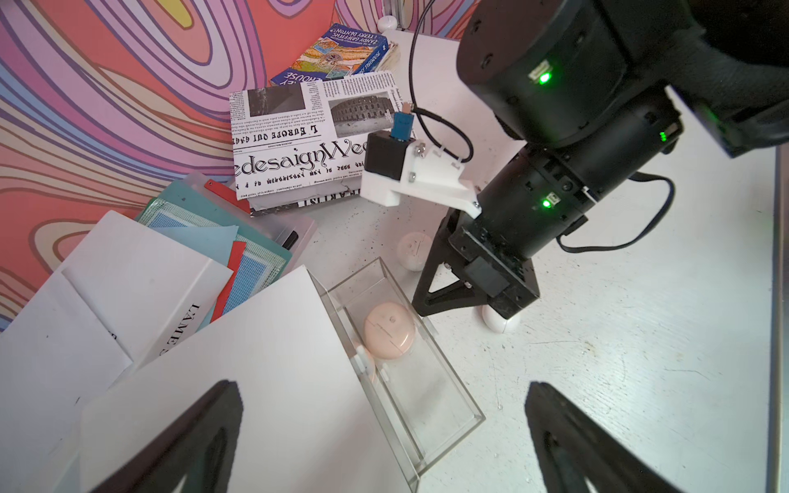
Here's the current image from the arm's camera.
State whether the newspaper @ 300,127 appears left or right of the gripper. left
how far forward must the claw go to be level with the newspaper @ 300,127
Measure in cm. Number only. 36.3
